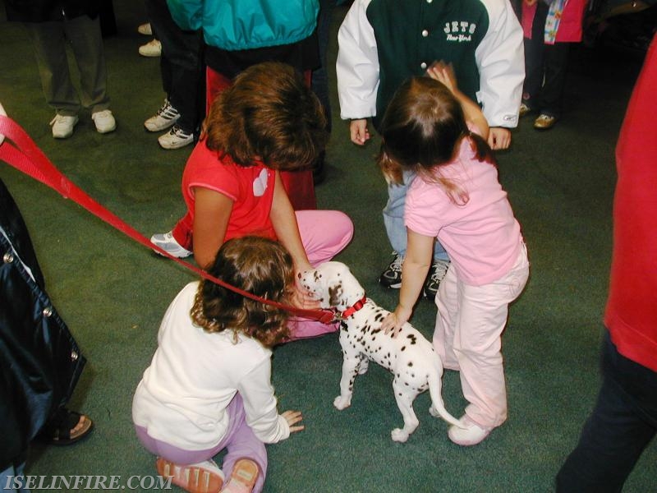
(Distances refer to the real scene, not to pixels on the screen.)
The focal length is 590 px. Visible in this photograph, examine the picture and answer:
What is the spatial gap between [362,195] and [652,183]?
7.00 feet

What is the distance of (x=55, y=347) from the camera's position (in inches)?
49.4

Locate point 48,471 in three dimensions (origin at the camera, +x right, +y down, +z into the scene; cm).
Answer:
(-84, 68, 179)

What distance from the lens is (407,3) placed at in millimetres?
1826

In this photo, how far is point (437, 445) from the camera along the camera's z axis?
1.88m

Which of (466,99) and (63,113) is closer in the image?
(466,99)

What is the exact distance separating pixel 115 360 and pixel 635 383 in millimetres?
1688

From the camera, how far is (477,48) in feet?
6.08

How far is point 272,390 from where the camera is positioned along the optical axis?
1.65m

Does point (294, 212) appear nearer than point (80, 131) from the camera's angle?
Yes

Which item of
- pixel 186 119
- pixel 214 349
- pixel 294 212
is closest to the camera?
pixel 214 349

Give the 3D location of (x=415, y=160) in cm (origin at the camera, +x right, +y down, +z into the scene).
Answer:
(22, -22, 150)

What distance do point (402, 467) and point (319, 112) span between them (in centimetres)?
110

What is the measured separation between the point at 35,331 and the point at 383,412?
1.16 m

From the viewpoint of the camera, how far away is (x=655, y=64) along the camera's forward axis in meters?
0.87

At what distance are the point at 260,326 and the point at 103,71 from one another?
257cm

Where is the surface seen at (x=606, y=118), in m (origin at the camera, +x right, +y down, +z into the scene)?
(1.74, -0.80, 3.73)

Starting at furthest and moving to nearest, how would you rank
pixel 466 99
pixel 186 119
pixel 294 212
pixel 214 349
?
pixel 186 119 → pixel 294 212 → pixel 466 99 → pixel 214 349

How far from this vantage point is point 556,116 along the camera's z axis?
3.63 m

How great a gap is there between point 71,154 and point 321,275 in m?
2.21

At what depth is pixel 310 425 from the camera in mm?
1931

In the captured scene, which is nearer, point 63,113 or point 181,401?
point 181,401

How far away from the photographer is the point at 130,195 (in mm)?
3047
